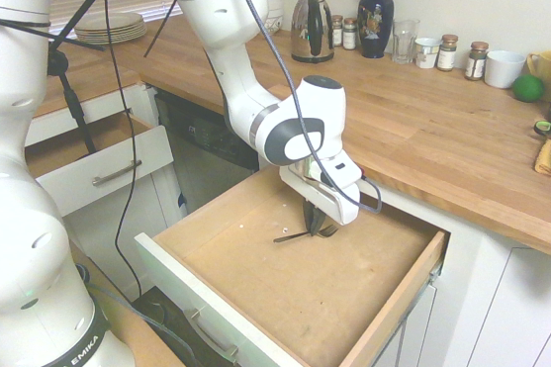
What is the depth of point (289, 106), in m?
0.615
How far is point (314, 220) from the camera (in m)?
0.792
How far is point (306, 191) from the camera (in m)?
0.769
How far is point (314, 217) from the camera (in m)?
0.788
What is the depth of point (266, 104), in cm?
63.5
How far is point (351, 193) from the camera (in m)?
0.692
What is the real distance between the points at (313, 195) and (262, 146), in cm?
19.0
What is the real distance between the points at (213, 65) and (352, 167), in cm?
29.8
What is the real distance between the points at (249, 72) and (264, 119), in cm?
9.2
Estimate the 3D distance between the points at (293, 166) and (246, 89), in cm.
19.9
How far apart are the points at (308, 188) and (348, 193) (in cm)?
10.3
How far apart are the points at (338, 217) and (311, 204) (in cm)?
8.8
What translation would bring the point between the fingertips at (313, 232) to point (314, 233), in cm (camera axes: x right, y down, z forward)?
0.2, -0.1, -1.6
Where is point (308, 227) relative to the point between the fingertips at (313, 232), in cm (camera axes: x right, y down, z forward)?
-1.1, -1.5, -1.2
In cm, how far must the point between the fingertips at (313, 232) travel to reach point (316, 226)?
3.8
